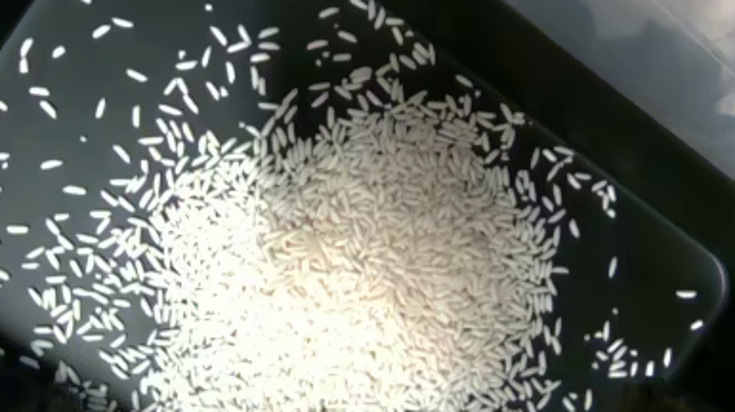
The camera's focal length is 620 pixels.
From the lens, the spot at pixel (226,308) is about 20 cm away.
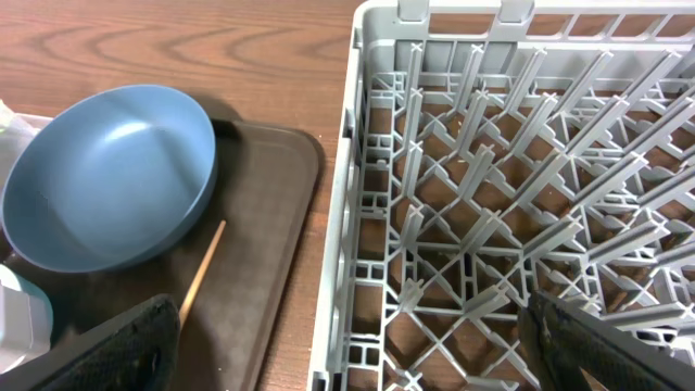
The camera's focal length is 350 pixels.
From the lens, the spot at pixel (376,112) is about 39 cm away.
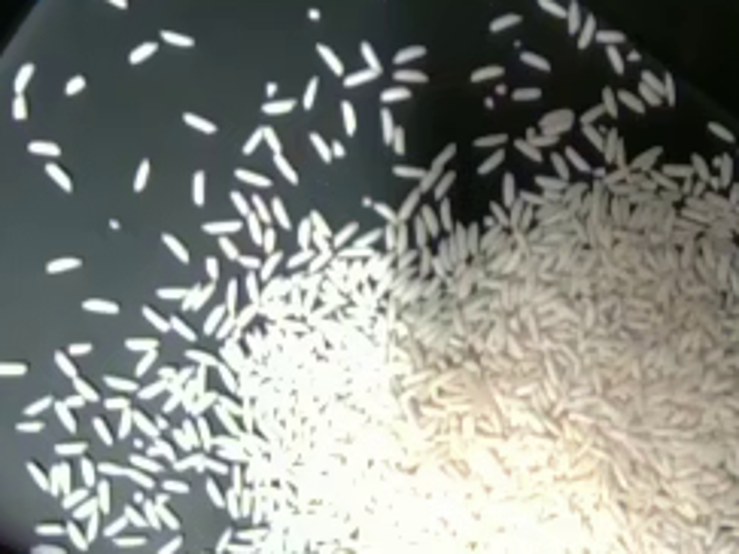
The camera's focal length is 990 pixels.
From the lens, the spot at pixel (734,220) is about 19 cm away.
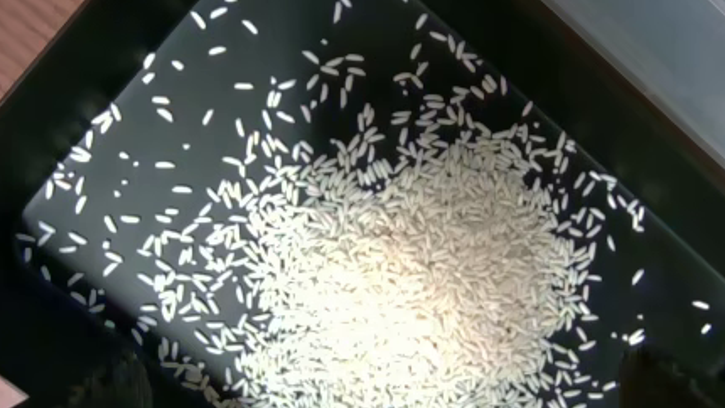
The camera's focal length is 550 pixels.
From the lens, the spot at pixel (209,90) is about 20 cm away.
